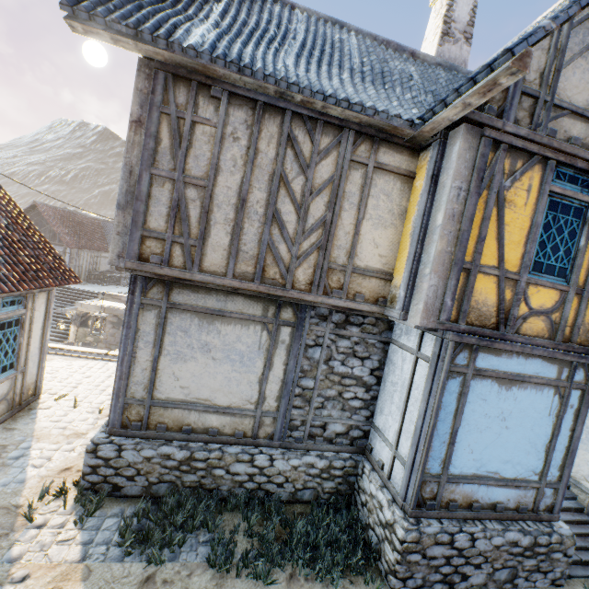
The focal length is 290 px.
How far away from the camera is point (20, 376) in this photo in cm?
677

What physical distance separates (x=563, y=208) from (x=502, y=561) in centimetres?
578

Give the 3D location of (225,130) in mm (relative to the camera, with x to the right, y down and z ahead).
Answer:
(-1040, -2493, 4469)

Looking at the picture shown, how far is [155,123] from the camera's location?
4250 mm

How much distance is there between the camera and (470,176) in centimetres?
433

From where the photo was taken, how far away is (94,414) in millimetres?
7355

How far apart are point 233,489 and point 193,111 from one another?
6.46 m

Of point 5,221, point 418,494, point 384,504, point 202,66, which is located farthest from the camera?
point 5,221

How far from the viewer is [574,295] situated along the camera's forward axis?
4918 mm

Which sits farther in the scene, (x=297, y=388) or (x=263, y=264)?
(x=297, y=388)

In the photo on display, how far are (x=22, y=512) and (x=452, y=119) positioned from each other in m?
8.63

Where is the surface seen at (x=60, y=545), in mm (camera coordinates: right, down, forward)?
(-3324, 3559, 4180)

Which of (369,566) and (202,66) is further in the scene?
(369,566)

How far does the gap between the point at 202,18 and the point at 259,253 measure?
3.83m

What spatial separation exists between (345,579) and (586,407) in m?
4.92

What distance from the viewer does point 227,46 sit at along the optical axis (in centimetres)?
417

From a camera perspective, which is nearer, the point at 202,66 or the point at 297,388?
the point at 202,66

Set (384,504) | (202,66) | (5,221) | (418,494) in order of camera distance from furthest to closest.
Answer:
(5,221), (384,504), (418,494), (202,66)

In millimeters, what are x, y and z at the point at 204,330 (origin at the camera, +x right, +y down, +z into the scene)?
(-1617, 655, 5309)

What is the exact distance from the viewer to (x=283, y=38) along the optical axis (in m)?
5.43

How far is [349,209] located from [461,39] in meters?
6.32

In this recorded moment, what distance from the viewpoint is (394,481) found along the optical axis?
16.8 feet

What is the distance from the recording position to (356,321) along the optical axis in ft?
19.1
